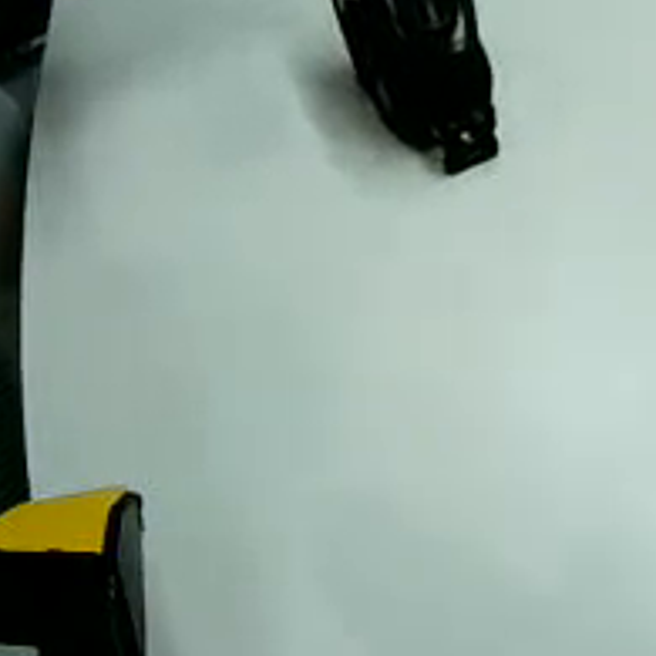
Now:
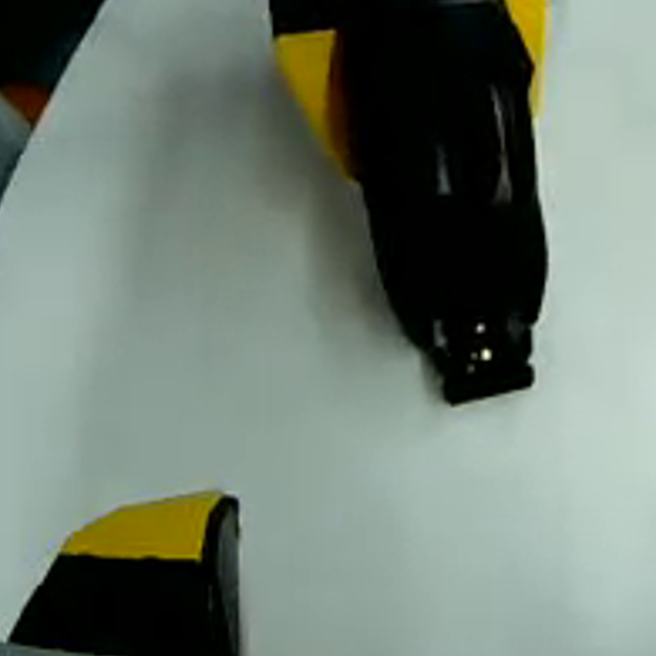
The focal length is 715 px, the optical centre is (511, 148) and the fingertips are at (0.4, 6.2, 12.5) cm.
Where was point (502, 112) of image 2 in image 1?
out of view
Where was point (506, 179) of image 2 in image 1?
[461, 26]
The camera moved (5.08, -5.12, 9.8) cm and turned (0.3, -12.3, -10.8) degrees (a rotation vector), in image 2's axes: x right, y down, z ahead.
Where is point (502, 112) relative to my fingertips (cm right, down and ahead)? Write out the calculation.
Same point in image 1: out of view, so can't triangulate
Depth ≈ 17.8 cm
Right of the camera = (x - centre x) * depth / focal length = (502 - 511) * 17.8 / 715 = -0.2 cm
Down from the camera = (y - centre y) * depth / focal length = (112 - 148) * 17.8 / 715 = -0.9 cm
From the fingertips = (right, down, depth) - fingertips = (-0.2, -0.9, 17.8) - (0.4, 6.2, 12.5) = (-0.6, -7.1, 5.3) cm
Is that point where the fingertips would close? no
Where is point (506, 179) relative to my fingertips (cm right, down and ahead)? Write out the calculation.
Same point in image 1: (461, 26)
Lens distortion: small
Corrected for the turn = (461, 26) rotated by (-0.3, 12.3, 10.8) degrees = (638, 36)
Disparity in y = 36 - 179 = -143 px
Pixels from centre = 36 - 148 = -112 px
Depth = (focal length * move down - pixels from centre * move ahead) / disparity = (715 * (-5.12) - (-112) * 9.8) / (-143) = (-3660.8 - (-1097.6)) / (-143) = -2563.2 / (-143) = 17.9 cm
Right of the camera = (x - centre x) * depth / focal length = (506 - 511) * 17.9 / 715 = -0.1 cm
Down from the camera = (y - centre y) * depth / focal length = (179 - 148) * 17.9 / 715 = 0.8 cm
From the fingertips = (right, down, depth) - fingertips = (-0.1, 0.8, 17.9) - (0.4, 6.2, 12.5) = (-0.5, -5.4, 5.4) cm
Is that point where the fingertips would close? no
